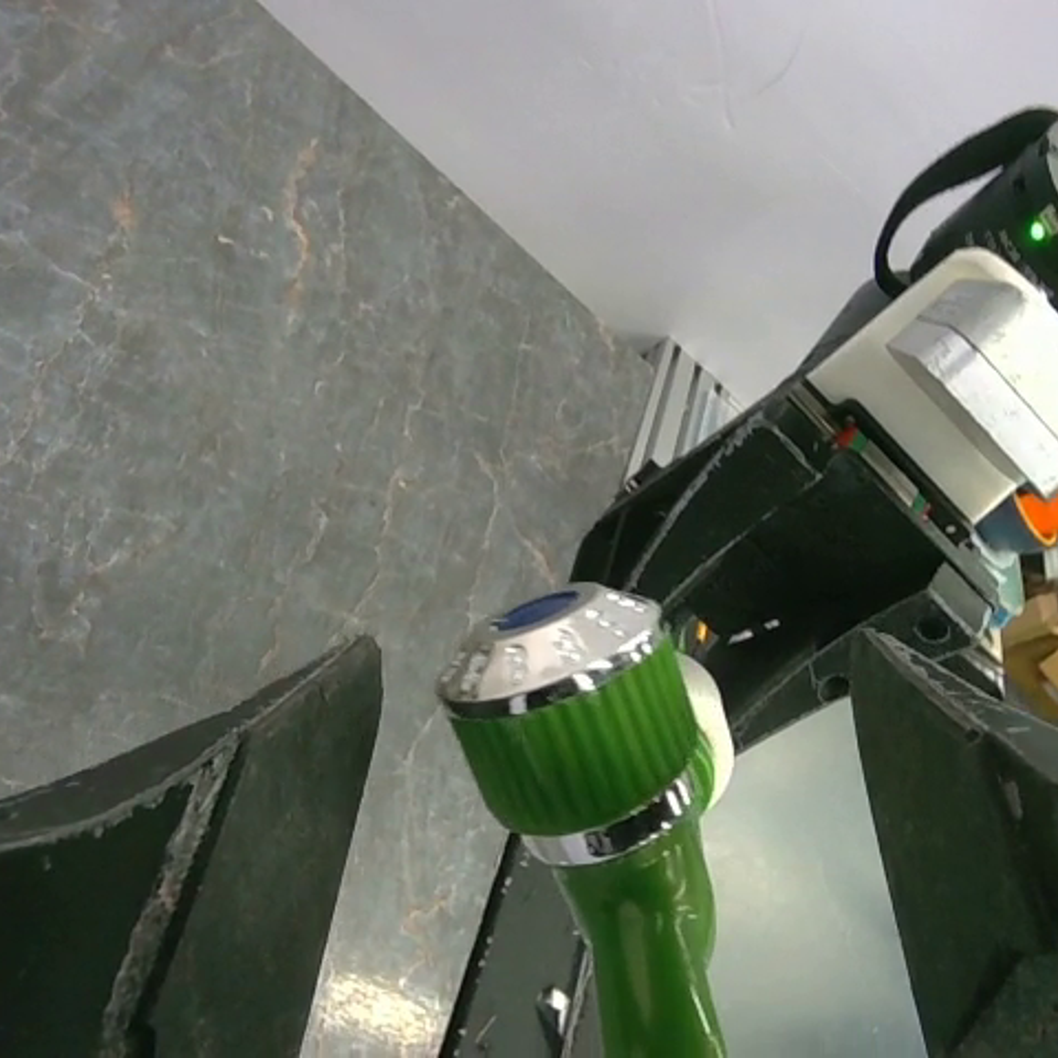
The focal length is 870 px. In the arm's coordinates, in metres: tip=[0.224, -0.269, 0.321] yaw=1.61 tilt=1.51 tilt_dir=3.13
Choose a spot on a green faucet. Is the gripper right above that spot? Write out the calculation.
Green faucet: pixel (594, 750)
Spot straight below the gripper: (126, 922)
Error right in the image ≈ -0.012 m (as if seen from straight overhead; perspective puts the point's pixel right of the landing spot)
Error up in the image ≈ -0.026 m (as if seen from straight overhead; perspective puts the point's pixel above the landing spot)
Image right, in the arm's axes = (cos(yaw), sin(yaw)) = (cos(1.61), sin(1.61)) = (-0.039, 0.999)
Image up, in the arm's axes = (-sin(yaw), cos(yaw)) = (-0.999, -0.039)
Move = error right × image right + error up × image up = -0.012 × (-0.039, 0.999) + (-0.026) × (-0.999, -0.039) = (0.026, -0.011) m
Target = tip + move = (0.224, -0.269) + (0.026, -0.011) = (0.250, -0.280) m
Distance to move = √(0.026² + (-0.011)²) = 0.028 m
Lined up (within 0.02 m)? 0.028 ≥ 0.02, so no
